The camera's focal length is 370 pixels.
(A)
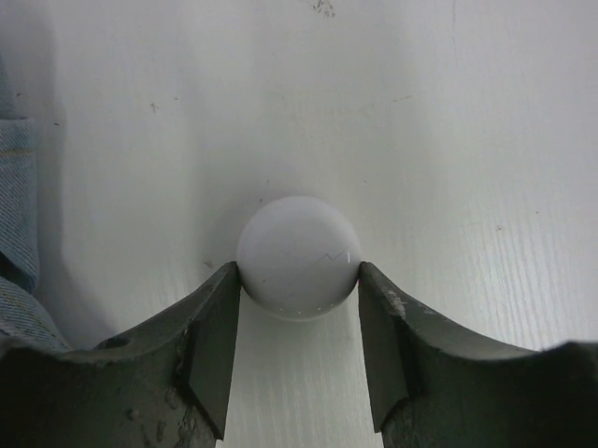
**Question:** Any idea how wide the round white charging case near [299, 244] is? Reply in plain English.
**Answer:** It's about 4.7 cm across.

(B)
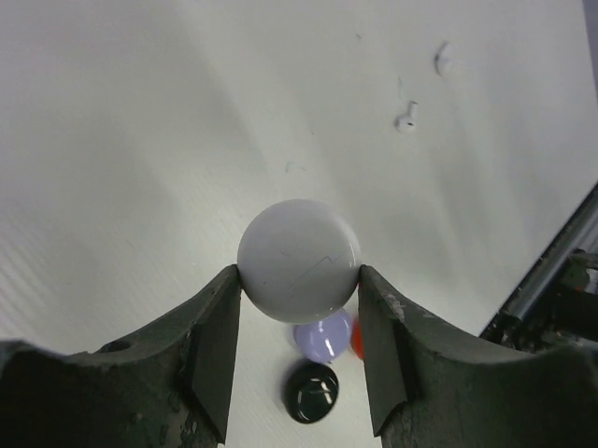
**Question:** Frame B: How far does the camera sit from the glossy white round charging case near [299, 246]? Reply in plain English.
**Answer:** Depth: 13.4 cm.

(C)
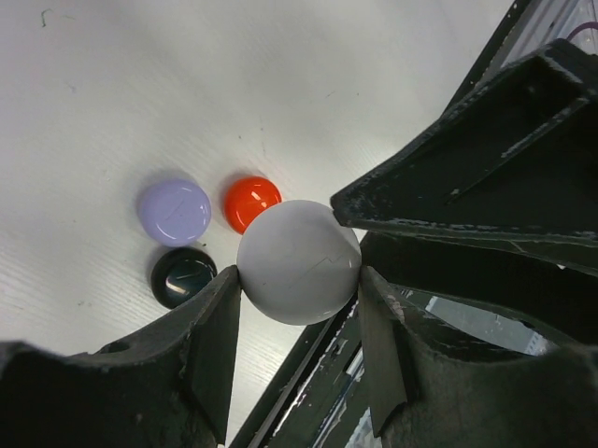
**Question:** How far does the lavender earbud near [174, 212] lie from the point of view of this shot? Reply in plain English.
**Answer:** 25.1 cm.

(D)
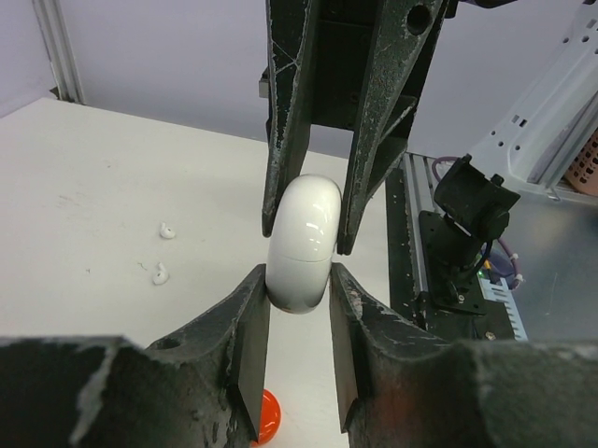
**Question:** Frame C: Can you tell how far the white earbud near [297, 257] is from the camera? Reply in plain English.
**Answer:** It's about 12.9 cm away.

